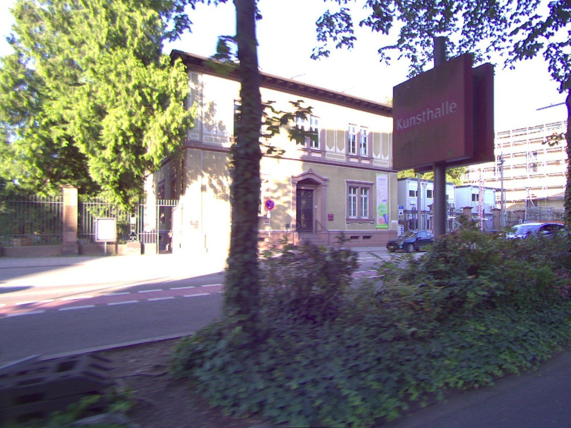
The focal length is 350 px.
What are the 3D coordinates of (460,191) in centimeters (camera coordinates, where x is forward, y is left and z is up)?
(3624, -1865, 232)

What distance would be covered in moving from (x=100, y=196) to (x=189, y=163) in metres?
4.64

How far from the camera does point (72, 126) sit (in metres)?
14.7

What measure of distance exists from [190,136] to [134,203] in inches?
180

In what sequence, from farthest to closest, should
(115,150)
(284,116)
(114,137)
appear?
(115,150) → (114,137) → (284,116)

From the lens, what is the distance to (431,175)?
5002 millimetres

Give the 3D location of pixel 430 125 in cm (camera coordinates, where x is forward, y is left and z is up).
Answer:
(469, -198, 117)

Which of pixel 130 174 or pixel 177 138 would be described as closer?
pixel 177 138

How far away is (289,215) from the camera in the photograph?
22.8m

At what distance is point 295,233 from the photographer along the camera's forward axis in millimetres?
22842

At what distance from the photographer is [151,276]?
10669 millimetres

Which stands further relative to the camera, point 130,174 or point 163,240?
point 163,240

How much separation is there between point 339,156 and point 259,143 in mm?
22606

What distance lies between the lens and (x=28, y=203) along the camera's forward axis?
56.6 feet

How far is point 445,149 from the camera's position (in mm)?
4437

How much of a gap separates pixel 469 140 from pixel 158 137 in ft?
43.1

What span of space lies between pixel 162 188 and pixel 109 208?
643 cm

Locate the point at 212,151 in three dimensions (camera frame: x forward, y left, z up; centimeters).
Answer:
(2039, 415, 344)

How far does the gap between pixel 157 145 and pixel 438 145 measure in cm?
1228

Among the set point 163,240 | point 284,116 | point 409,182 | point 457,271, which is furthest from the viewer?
point 409,182

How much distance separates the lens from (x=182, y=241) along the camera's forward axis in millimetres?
19314

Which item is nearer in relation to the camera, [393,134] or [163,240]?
[393,134]

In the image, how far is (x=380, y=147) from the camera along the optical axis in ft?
88.5
